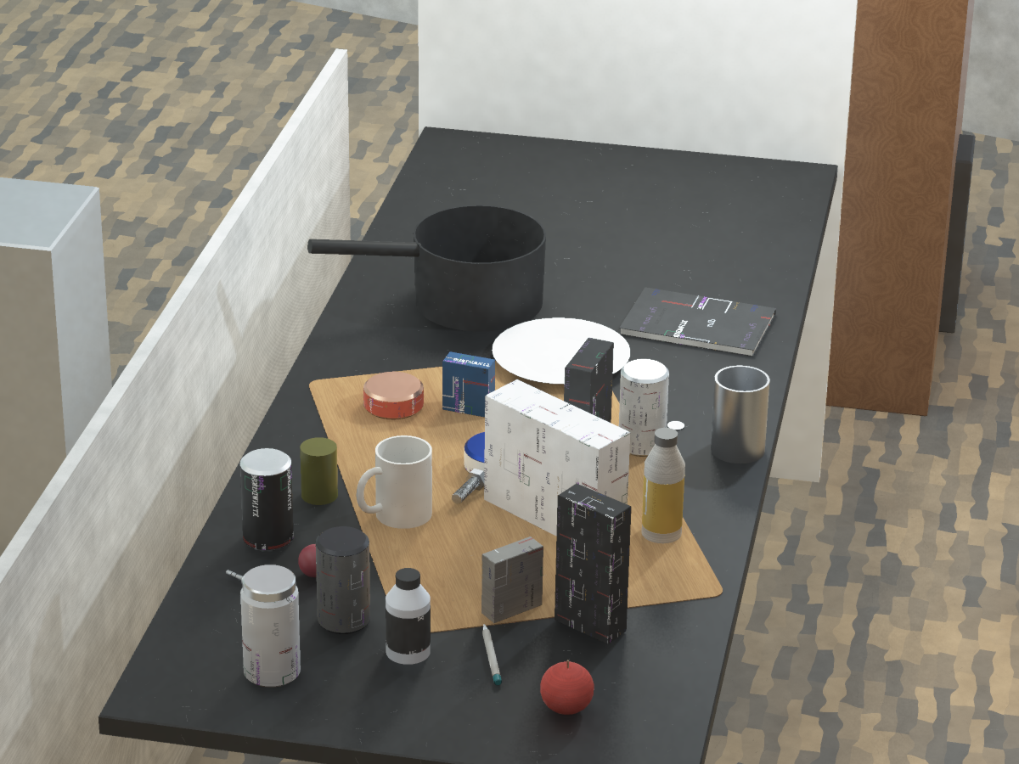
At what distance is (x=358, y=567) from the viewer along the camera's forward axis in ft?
11.302

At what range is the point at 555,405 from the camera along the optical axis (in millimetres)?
3668

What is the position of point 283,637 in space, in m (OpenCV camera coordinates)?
(-0.271, 0.306, 3.350)

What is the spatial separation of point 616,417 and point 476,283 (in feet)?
1.090

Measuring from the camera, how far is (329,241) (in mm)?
4134

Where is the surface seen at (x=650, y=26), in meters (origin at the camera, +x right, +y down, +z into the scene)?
(0.236, -0.593, 4.673)

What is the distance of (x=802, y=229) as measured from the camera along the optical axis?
14.791ft

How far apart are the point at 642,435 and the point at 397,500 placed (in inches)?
14.95

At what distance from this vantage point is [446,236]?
14.141ft

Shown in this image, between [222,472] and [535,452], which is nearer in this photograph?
[535,452]

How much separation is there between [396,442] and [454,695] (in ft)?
1.512

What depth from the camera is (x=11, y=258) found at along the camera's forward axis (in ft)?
14.609

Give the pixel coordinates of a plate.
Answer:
(552, 347)

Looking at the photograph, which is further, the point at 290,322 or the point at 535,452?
the point at 290,322

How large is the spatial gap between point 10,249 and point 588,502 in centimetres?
140.5

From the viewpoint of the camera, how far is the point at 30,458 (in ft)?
15.199

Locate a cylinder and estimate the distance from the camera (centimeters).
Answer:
[318, 471], 372.9 centimeters

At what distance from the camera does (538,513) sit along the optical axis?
12.134 feet

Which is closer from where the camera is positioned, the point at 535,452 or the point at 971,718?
the point at 535,452
